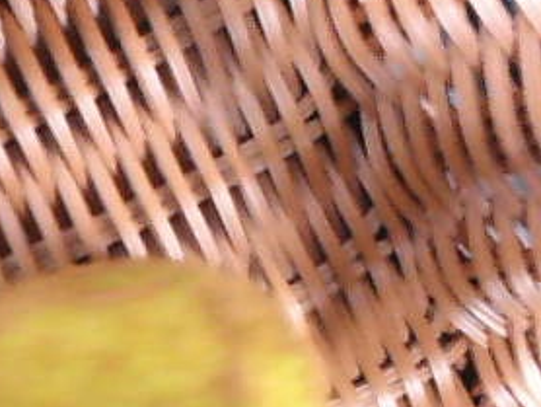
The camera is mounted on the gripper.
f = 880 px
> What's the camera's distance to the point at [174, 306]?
10.0 cm.
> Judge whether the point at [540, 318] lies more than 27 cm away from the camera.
No.
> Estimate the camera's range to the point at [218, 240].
14.3 cm.
